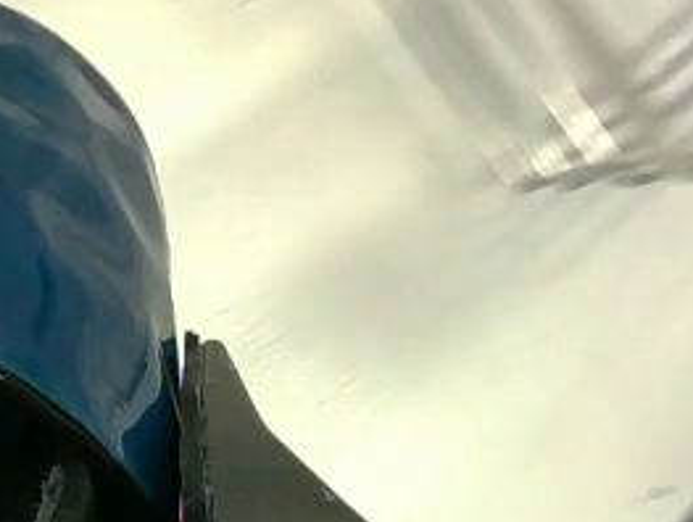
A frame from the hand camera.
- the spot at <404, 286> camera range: 0.406 metres
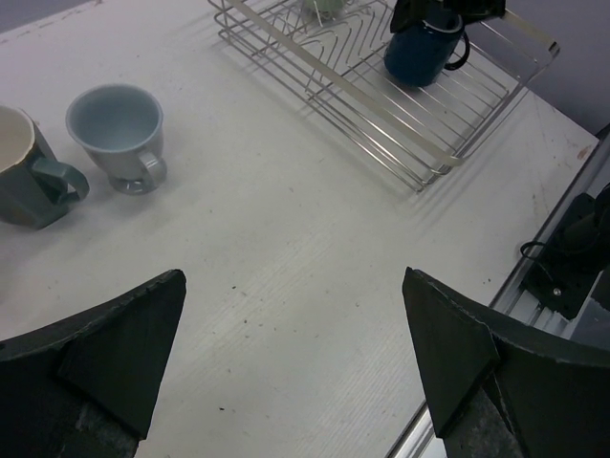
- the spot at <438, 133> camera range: 0.549 metres
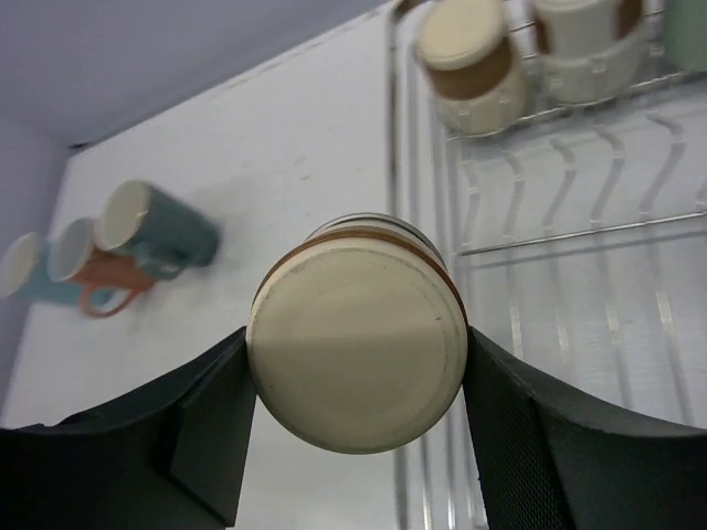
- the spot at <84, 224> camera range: 0.511 metres
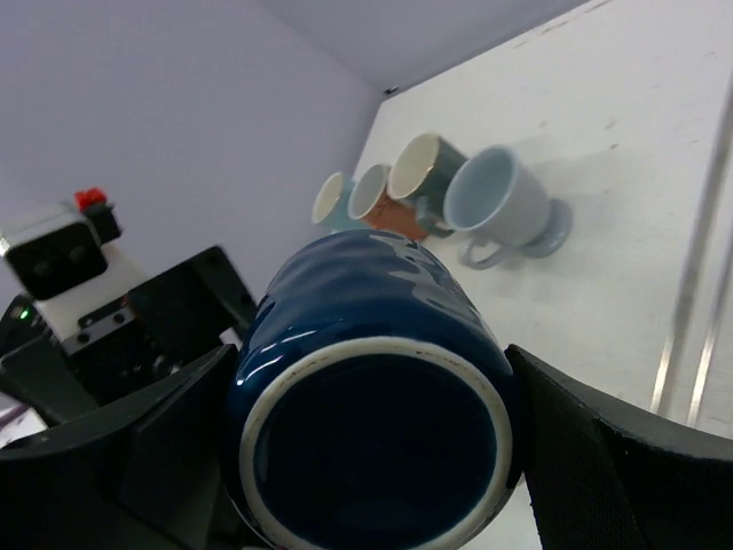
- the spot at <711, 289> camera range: 0.309 metres
